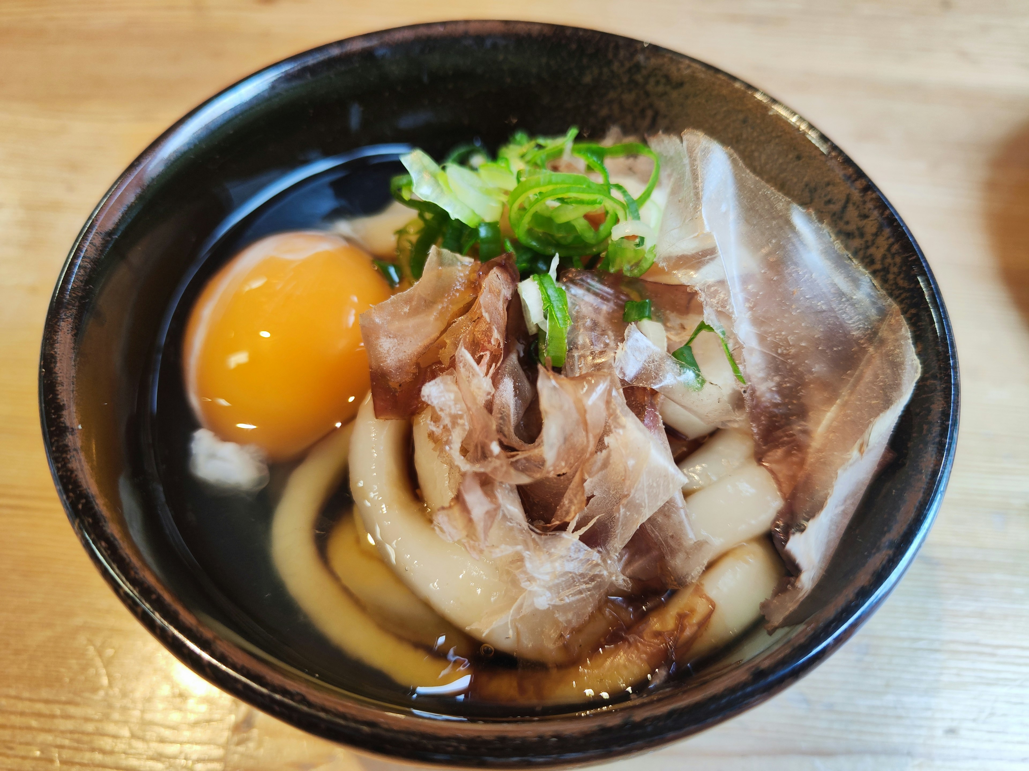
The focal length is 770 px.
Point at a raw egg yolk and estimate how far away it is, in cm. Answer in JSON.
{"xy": [282, 341], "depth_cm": 12.6}
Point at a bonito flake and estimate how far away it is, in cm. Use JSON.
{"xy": [790, 344], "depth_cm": 10.9}
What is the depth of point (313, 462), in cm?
12.6
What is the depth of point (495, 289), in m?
0.11
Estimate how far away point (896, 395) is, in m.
0.10
